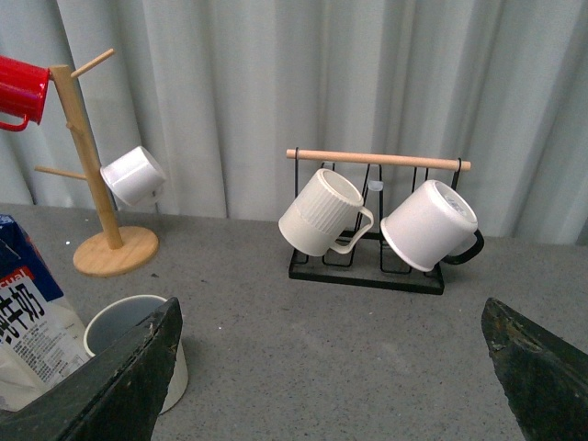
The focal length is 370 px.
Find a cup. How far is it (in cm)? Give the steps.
Location: (327, 206)
Edge pixels: (302, 252), (353, 186)
Size in pixels = √((353 − 302)² + (252 − 186)²) = 83 px
True size ≈ 11.4 cm
Distance from the camera = focal length × true size / size in pixels = 370 × 11.4 / 83 = 50.8 cm
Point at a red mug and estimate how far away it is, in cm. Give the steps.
Location: (23, 82)
Edge pixels: (24, 63), (24, 128)
Size in pixels = 128 − 63 = 65 px
True size ≈ 7.4 cm
Distance from the camera = focal length × true size / size in pixels = 370 × 7.4 / 65 = 42.1 cm
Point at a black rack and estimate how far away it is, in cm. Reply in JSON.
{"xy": [372, 265], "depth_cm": 57.0}
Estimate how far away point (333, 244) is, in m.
0.514
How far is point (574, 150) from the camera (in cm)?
57.4
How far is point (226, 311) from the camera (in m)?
0.490
